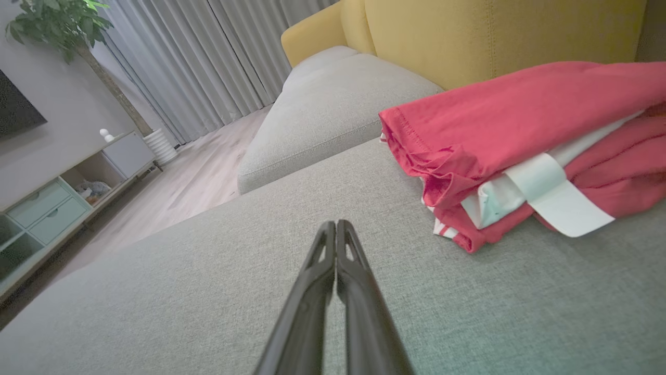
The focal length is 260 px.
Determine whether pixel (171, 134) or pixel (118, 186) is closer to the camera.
Going with pixel (118, 186).
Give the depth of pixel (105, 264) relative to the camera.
It's 41.5 cm away.
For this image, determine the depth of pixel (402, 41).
Looks like 82.9 cm.
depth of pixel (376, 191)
Close to 25.5 cm.
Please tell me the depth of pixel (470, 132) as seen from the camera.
The depth is 19.1 cm.
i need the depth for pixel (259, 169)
Estimated at 60.6 cm.
